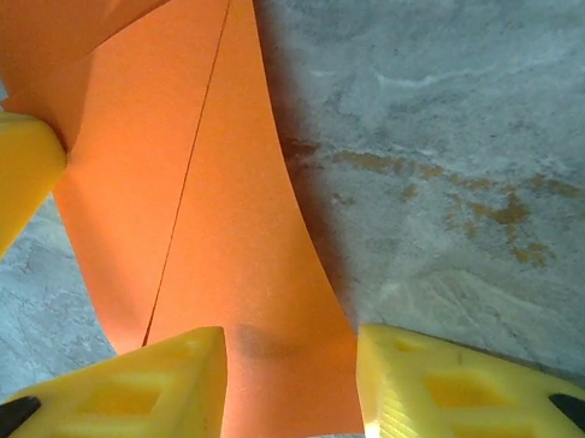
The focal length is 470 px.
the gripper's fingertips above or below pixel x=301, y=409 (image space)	above
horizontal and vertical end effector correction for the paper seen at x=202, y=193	left by 19 mm, up by 24 mm
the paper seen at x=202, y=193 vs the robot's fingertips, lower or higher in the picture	higher
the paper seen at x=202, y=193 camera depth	102 mm
